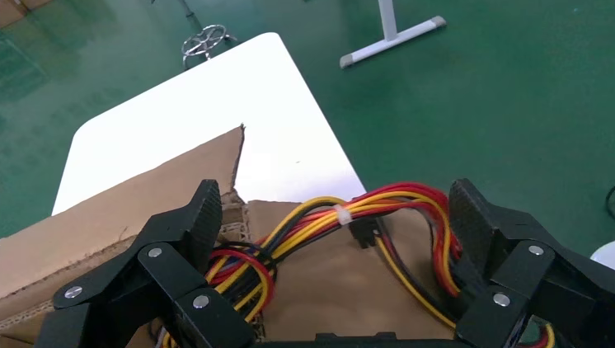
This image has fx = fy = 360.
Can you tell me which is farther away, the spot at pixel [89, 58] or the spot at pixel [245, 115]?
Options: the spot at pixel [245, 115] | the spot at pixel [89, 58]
the spot at pixel [89, 58]
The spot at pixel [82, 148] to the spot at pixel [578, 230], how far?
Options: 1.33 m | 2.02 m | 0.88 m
1.33 m
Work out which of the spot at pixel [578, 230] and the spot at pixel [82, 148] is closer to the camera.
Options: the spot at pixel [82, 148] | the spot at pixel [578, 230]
the spot at pixel [82, 148]
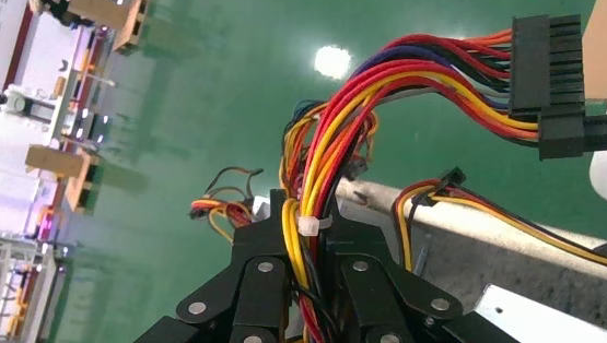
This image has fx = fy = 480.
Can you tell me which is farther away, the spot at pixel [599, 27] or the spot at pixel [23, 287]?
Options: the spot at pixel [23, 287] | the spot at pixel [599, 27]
the spot at pixel [23, 287]
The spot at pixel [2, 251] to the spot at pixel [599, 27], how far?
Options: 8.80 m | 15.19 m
8.80 m
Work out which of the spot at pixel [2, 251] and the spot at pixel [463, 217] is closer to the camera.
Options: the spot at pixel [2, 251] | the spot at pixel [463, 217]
the spot at pixel [463, 217]
